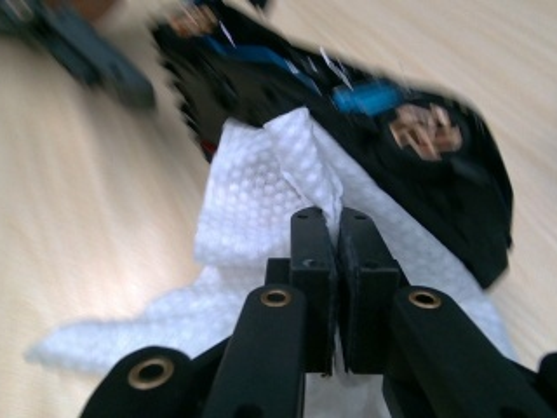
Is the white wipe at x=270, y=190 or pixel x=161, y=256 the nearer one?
the white wipe at x=270, y=190
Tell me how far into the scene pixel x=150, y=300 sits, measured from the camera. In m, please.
0.140 m
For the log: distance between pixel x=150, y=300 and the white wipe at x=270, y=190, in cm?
6.8 cm
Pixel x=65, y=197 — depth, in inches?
6.8 in
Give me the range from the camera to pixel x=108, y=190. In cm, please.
17.4 cm
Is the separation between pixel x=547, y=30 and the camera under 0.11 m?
no
